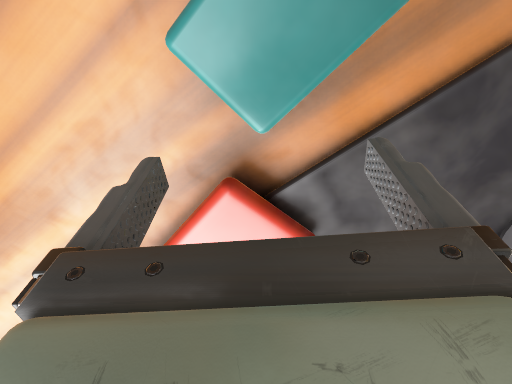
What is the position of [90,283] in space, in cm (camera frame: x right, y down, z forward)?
(-4.0, 2.2, 7.2)

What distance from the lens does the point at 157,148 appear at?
0.226 meters

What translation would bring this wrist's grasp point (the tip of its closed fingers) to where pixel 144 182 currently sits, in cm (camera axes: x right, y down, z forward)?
(-5.7, 1.1, -2.3)

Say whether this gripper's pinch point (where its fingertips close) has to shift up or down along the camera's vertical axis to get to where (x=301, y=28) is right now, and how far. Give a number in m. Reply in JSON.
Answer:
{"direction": "up", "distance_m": 0.058}

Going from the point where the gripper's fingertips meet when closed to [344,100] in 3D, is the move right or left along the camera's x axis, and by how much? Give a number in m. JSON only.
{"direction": "right", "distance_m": 0.057}

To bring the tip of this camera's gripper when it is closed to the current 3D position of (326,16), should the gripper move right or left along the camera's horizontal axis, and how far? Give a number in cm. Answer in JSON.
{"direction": "right", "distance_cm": 2.8}

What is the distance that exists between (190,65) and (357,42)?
80 millimetres

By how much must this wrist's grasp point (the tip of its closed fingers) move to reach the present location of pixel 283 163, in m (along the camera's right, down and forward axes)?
(0.018, -0.007, 0.068)

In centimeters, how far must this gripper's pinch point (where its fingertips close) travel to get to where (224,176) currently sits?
8.1

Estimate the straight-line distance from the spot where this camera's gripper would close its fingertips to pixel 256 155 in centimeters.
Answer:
6.6

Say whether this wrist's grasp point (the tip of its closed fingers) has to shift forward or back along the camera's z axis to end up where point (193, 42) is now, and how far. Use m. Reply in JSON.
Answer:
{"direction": "back", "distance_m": 0.026}

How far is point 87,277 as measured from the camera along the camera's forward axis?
7.3 cm

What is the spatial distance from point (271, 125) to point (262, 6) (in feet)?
0.181

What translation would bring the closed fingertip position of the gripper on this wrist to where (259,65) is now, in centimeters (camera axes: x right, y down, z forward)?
(-0.2, -4.5, -2.1)

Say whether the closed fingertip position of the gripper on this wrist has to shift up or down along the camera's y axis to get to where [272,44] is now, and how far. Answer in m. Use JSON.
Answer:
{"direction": "up", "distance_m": 0.053}

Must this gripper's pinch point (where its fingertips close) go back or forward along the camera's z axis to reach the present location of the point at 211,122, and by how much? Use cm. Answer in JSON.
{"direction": "forward", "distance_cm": 5.1}

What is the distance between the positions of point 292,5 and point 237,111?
0.178ft

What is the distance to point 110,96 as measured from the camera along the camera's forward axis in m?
0.205

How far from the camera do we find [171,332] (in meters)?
0.058

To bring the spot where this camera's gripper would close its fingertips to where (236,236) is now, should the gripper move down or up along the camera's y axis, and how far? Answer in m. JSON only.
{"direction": "down", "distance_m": 0.051}
